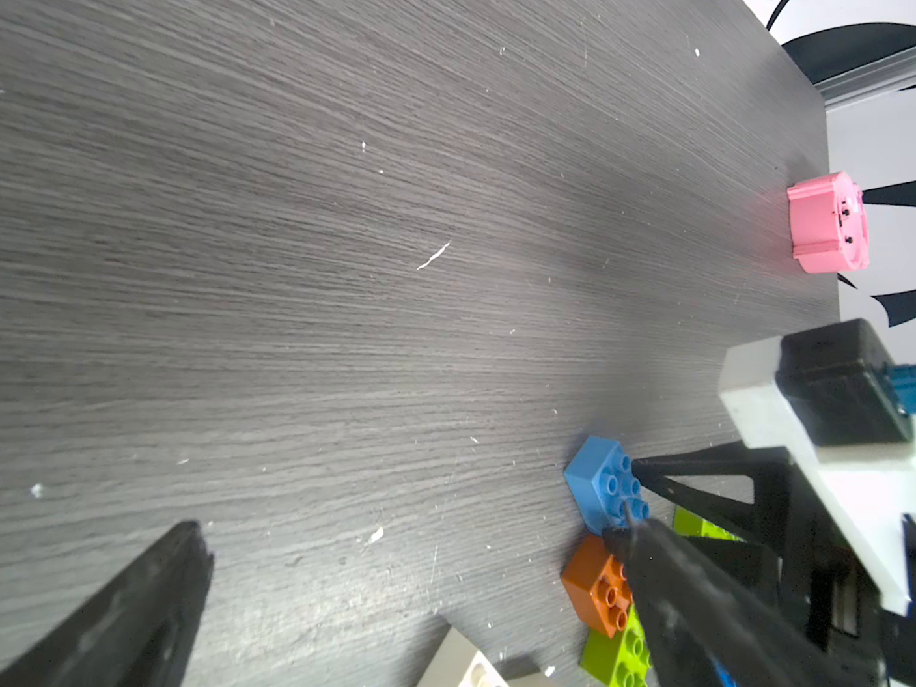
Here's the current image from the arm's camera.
* **shift to point the gripper at the lime-green brick at 612,660:** 4.2 in right / 6.7 in down
* **sideways and up-down end effector shift to the orange brick at 595,581:** 3.8 in right / 5.3 in down
* **forward distance from fingertips along the gripper's pointing direction to the orange brick at 595,581:** 3.0 in
* **end effector to the blue brick at 603,486 axial:** 4.1 in
* **tool tip to the lime-green brick at 612,660 along axis:** 2.4 in
* **the blue brick at 603,486 lateral side relative to the gripper:** Right
